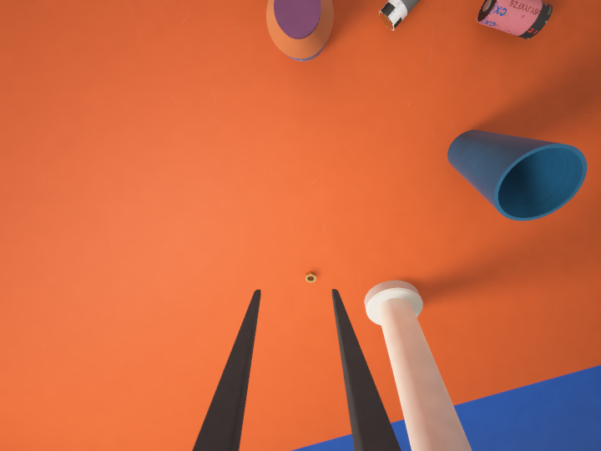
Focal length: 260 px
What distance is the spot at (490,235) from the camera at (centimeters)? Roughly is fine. 36 centimeters.
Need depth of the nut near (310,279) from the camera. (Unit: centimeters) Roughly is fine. It's roughly 41 centimeters from the lens.
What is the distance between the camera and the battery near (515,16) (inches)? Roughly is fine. Close to 9 inches.
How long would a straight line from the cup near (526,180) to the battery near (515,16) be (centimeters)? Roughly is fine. They're about 14 centimeters apart.
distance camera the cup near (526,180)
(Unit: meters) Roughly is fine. It's 0.25 meters away.
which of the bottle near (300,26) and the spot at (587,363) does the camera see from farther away That would be the spot at (587,363).
